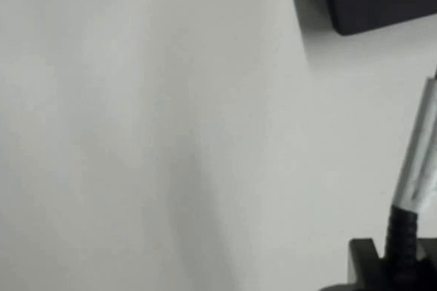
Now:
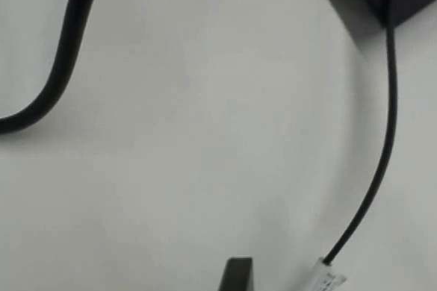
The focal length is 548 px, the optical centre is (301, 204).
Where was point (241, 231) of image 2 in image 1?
[117, 188]
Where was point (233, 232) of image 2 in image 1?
[108, 186]
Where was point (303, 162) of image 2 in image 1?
[206, 137]
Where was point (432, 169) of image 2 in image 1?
[331, 184]
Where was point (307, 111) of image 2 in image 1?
[226, 87]
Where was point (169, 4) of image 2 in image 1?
out of view
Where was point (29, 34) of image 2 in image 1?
out of view
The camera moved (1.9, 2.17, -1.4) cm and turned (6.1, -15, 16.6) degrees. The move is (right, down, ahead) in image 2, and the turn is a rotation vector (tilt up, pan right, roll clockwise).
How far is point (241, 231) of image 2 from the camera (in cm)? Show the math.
Same point in image 1: (117, 188)
Lens distortion: small
With the camera's turn undone = (117, 188) rotated by (-6.1, 15, -16.6) degrees = (276, 276)
Shift in y = 276 − 231 = 45 px
Pixels from centre = 276 − 204 = 72 px
Depth = (focal length × move down − pixels from centre × move ahead) ÷ shift = (548 × 2.17 − 72 × (-1.4)) ÷ 45 = (1189.16 − (-100.8)) ÷ 45 = 1289.96 ÷ 45 = 28.7 cm
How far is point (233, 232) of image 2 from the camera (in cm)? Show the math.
Same point in image 1: (108, 186)
Lens distortion: small
With the camera's turn undone = (108, 186) rotated by (-6.1, 15, -16.6) degrees = (267, 277)
Shift in y = 277 − 232 = 45 px
Pixels from centre = 277 − 204 = 73 px
Depth = (focal length × move down − pixels from centre × move ahead) ÷ shift = (548 × 2.17 − 73 × (-1.4)) ÷ 45 = (1189.16 − (-102.2)) ÷ 45 = 1291.36 ÷ 45 = 28.7 cm
